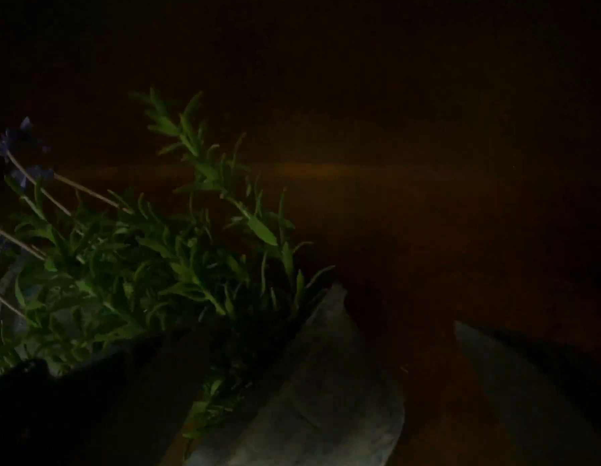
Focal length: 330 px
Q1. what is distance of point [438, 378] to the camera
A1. 6.7 inches

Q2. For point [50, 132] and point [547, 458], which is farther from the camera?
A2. point [50, 132]

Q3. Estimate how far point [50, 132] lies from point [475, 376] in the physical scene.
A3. 19.1 inches

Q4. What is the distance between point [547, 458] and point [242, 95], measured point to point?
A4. 11.2 inches

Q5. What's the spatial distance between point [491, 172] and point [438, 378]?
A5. 6.9 inches

